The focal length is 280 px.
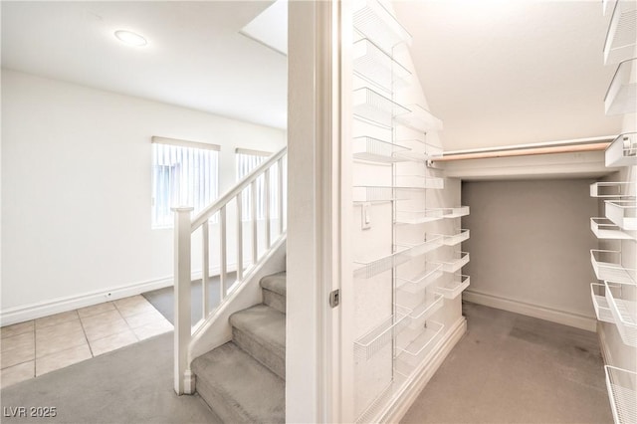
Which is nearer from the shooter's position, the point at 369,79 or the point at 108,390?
the point at 369,79

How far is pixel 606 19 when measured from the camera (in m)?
1.22

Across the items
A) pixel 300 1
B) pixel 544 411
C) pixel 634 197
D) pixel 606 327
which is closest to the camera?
pixel 300 1

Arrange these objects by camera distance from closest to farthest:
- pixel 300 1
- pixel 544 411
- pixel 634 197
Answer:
1. pixel 300 1
2. pixel 634 197
3. pixel 544 411

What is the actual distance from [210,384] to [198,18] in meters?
2.34

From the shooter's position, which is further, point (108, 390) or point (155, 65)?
point (155, 65)

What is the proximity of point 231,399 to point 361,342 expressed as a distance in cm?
80

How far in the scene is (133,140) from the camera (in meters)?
3.41

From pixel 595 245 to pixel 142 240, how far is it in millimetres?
4782

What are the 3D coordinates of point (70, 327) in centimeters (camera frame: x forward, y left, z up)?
(262, 231, -108)

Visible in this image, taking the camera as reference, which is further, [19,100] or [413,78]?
[19,100]

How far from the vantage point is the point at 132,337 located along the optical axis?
2.43 m

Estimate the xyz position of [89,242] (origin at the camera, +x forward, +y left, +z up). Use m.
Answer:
(3.12, 2.54, -0.34)

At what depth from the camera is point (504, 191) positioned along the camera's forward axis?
2912 millimetres

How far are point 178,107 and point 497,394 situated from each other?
4399 mm

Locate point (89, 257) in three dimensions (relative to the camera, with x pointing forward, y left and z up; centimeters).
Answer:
(312, 255, -50)

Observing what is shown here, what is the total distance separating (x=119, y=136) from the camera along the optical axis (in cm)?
330

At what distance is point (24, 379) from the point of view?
189 cm

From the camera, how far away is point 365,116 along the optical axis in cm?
126

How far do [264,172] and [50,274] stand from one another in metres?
2.58

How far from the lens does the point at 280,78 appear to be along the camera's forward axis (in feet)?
9.59

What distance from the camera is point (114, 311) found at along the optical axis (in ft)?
9.79

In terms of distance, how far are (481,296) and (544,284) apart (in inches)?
23.0
